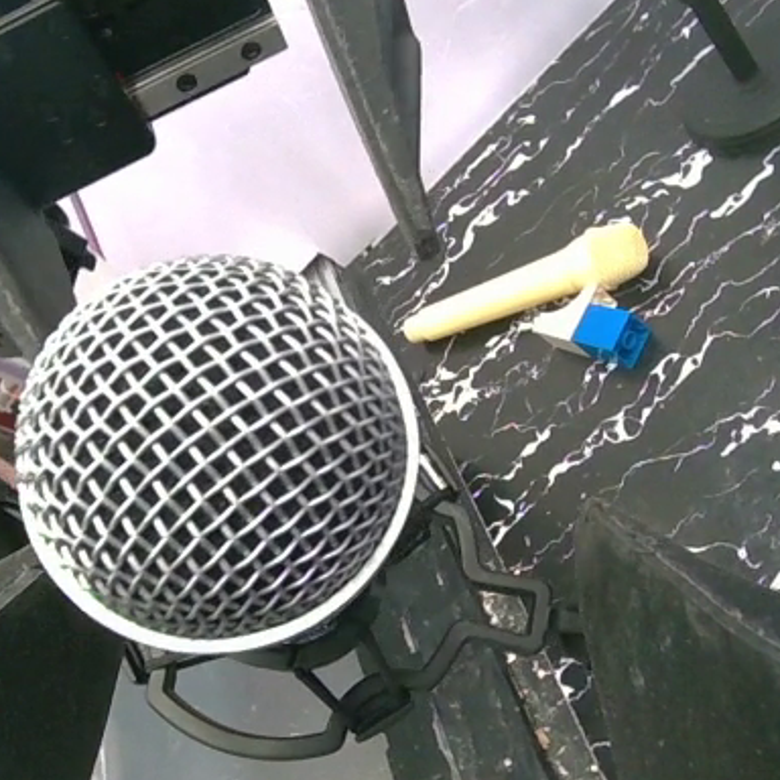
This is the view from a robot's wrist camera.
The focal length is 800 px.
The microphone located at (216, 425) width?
Approx. 5cm.
